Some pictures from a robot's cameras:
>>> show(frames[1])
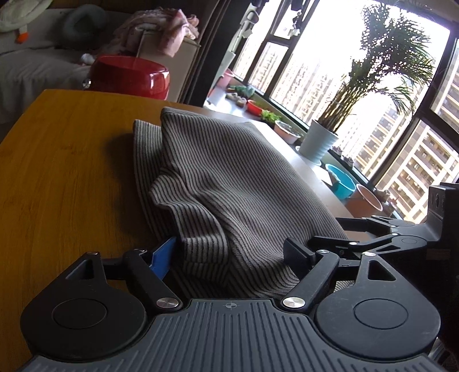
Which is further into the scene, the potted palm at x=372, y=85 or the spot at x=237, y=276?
The potted palm at x=372, y=85
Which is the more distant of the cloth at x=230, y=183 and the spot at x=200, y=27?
The spot at x=200, y=27
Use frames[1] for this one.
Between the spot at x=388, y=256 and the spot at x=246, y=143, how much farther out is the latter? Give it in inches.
4.5 inches
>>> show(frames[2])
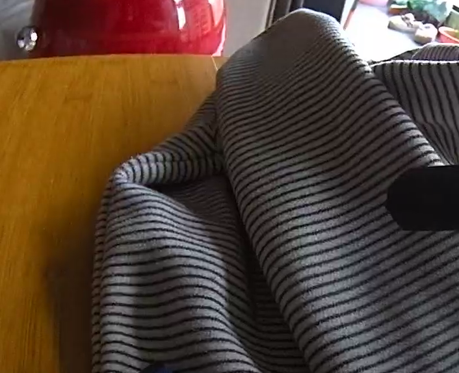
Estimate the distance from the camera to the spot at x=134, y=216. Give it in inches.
7.3 inches
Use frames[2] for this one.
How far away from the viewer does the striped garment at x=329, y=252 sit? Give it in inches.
6.4 inches
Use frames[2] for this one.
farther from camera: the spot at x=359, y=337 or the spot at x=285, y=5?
The spot at x=285, y=5
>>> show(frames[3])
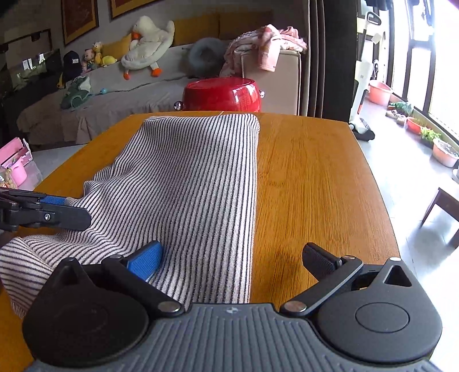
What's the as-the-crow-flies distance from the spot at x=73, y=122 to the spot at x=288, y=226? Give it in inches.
64.7 inches
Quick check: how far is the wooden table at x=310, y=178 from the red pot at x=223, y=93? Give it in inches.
17.3 inches
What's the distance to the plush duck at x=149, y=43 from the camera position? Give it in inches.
52.1 inches
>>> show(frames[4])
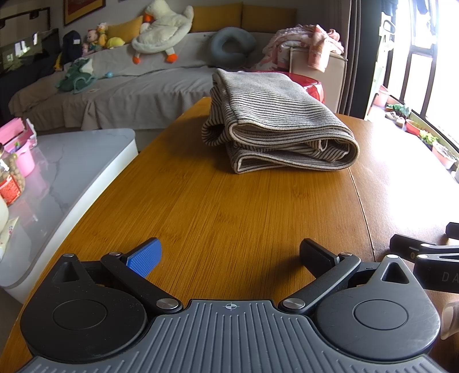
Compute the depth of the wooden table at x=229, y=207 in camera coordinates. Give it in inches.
7.6 inches
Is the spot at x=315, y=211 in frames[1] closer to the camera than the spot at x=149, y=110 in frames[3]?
Yep
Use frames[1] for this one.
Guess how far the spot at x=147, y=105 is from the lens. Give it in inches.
14.0 inches
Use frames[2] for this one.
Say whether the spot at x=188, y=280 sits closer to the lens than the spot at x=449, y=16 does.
Yep
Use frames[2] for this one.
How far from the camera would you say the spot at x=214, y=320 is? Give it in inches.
6.0 inches
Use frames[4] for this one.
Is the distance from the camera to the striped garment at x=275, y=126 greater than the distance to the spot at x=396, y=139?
Nope
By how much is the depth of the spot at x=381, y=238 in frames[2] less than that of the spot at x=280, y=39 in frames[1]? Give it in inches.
97.5 inches
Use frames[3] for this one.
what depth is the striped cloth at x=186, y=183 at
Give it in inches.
7.4 inches
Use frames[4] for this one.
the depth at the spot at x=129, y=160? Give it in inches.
22.5 inches
